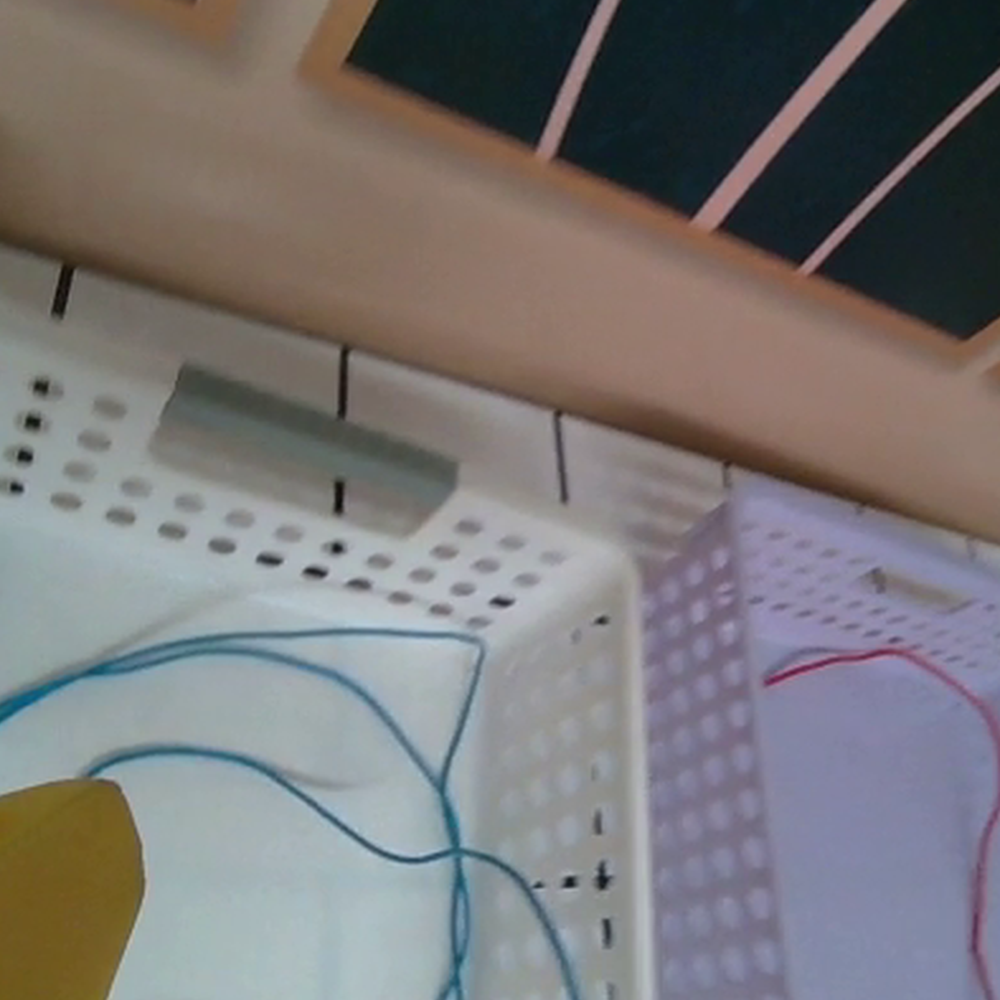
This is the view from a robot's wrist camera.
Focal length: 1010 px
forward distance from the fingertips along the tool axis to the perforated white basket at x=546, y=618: 21cm.
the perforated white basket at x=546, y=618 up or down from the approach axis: Down.
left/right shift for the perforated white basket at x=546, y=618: 3cm left.
